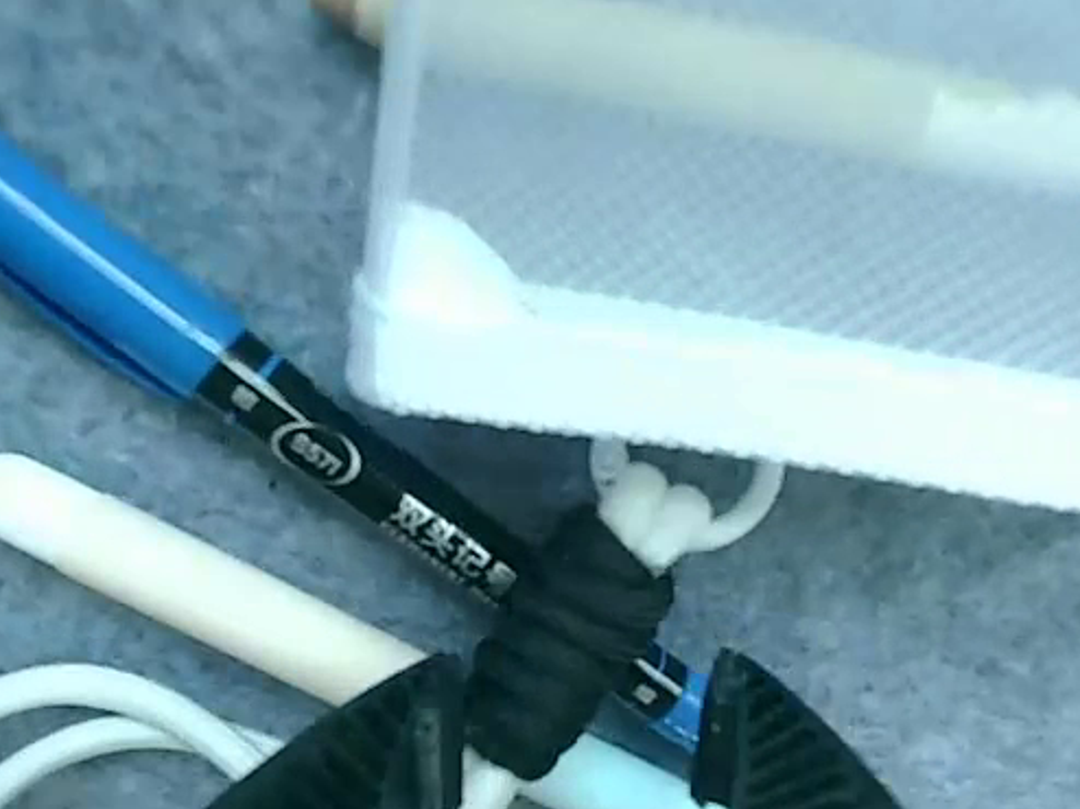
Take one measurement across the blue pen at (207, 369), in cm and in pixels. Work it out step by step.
True size ≈ 1.1 cm
Endpoints: (185, 399), (242, 324)
Size in the image = √((242 − 185)² + (399 − 324)²) = 94 px
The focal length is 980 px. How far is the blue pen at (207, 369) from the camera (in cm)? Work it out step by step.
Distance = focal length × true size / size in the image = 980 × 1.1 / 94 = 11.5 cm
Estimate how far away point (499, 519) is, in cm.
13.5
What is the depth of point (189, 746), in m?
0.147
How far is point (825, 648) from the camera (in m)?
0.140
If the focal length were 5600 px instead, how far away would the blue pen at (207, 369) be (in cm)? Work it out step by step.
Distance = focal length × true size / size in the image = 5600 × 1.1 / 94 = 65.5 cm
